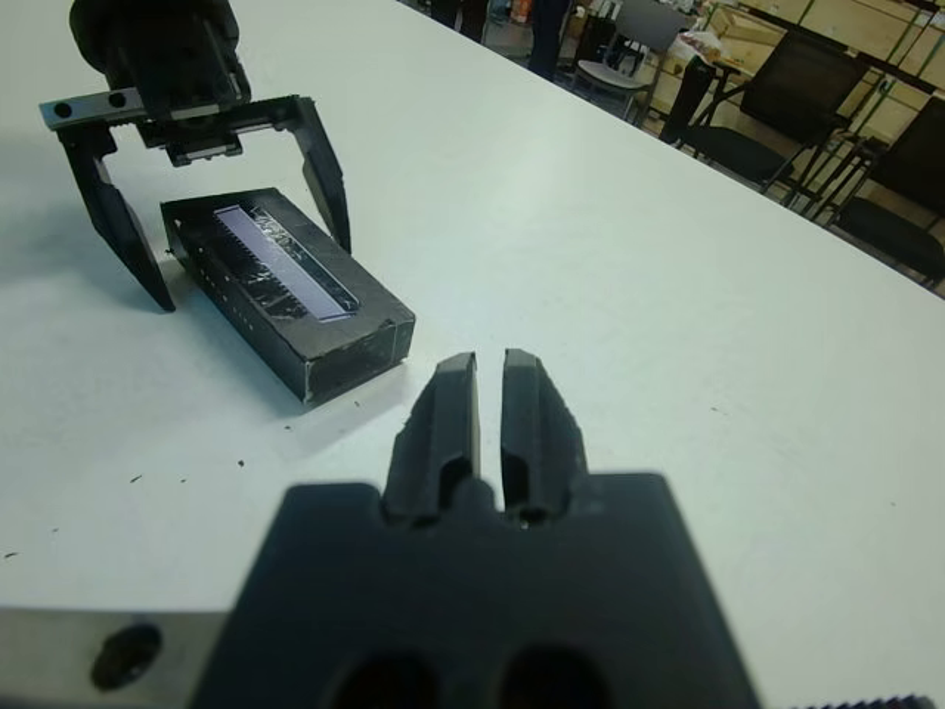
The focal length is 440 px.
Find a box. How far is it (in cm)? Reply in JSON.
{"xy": [316, 316], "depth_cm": 17.9}
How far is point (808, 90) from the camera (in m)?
1.93
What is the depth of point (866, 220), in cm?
171.1
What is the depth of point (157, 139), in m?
0.20
